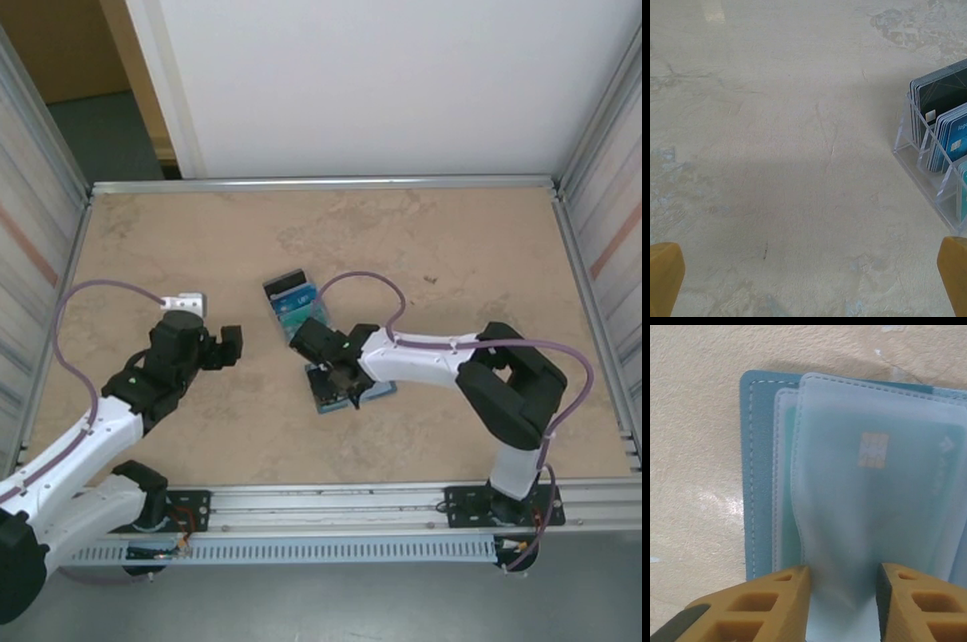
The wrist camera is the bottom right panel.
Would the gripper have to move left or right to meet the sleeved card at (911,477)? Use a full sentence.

For alignment with the sleeved card at (911,477), the direction of travel is right.

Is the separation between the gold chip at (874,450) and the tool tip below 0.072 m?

yes

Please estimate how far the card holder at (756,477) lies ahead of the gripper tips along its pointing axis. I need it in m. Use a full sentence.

Measured along the approach axis, the fingertips are short of the card holder at (756,477) by 0.011 m.

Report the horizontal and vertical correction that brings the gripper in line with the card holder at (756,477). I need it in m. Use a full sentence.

Aligning the claw with the card holder at (756,477) in the end effector's frame takes 0.031 m to the left and 0.034 m up.

